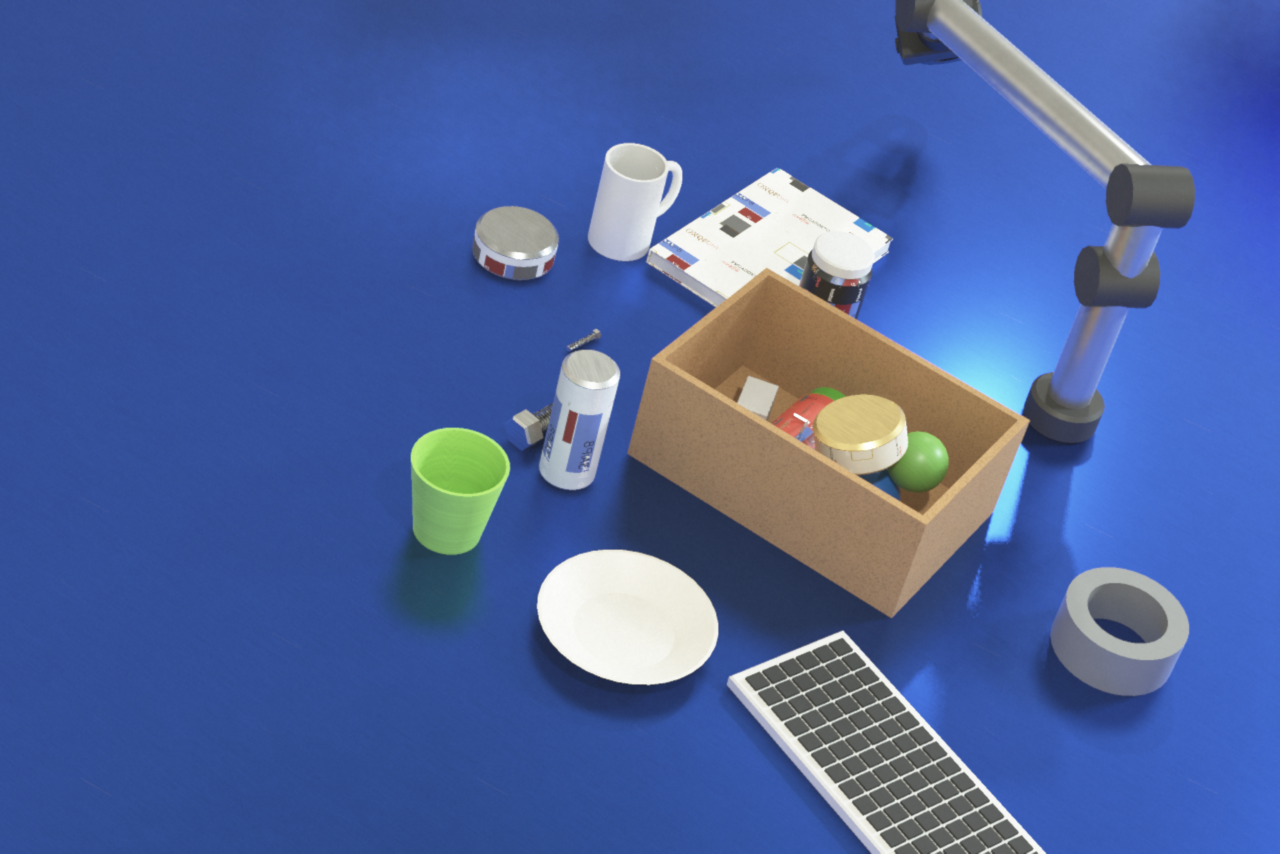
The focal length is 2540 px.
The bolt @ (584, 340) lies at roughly 2.52 metres from the camera.
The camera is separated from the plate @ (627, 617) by 2.25 metres.
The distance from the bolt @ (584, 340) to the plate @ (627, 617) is 0.37 metres.
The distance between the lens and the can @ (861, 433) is 2.31 metres.
